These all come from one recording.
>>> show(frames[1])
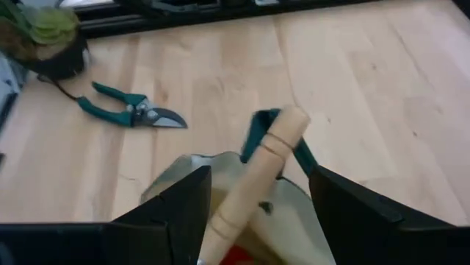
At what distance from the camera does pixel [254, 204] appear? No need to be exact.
about 125 mm

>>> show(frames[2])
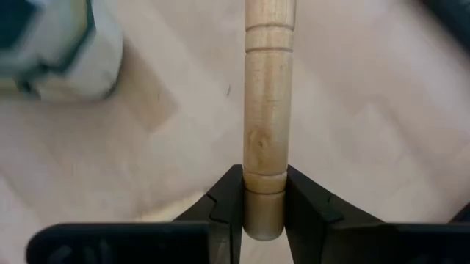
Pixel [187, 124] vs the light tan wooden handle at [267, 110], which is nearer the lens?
the light tan wooden handle at [267, 110]

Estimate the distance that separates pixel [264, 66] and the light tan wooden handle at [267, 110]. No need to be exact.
about 15 mm

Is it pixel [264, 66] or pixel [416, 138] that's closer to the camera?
pixel [264, 66]

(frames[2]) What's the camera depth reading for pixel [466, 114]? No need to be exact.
about 275 mm

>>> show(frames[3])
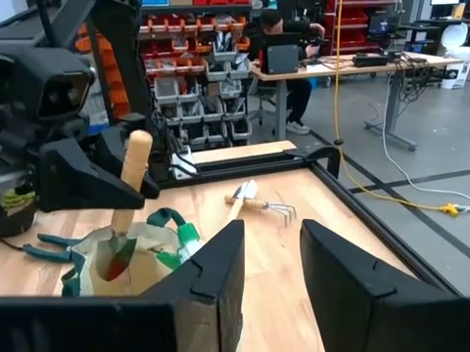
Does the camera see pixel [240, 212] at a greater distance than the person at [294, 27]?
no

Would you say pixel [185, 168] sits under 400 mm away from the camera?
no

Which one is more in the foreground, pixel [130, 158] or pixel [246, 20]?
pixel [130, 158]

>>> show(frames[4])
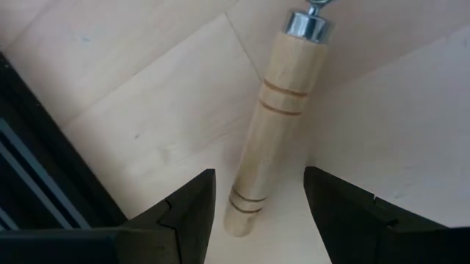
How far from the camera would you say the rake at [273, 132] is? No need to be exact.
about 84 mm

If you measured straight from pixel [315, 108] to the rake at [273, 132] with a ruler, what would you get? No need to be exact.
about 20 mm

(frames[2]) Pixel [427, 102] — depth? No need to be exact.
about 276 mm

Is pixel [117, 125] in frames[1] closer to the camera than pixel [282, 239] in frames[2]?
no

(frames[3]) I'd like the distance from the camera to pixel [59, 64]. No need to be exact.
about 252 mm

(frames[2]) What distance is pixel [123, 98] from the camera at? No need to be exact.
about 268 mm

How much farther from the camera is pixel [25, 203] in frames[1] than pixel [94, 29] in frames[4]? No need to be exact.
187 mm

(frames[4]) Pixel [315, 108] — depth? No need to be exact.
about 91 mm

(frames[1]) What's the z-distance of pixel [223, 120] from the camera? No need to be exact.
about 318 mm

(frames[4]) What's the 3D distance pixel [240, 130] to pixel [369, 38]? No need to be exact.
about 57 mm

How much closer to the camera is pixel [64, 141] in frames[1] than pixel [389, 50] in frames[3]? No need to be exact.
2379 mm

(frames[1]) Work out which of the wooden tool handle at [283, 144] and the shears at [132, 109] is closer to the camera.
the wooden tool handle

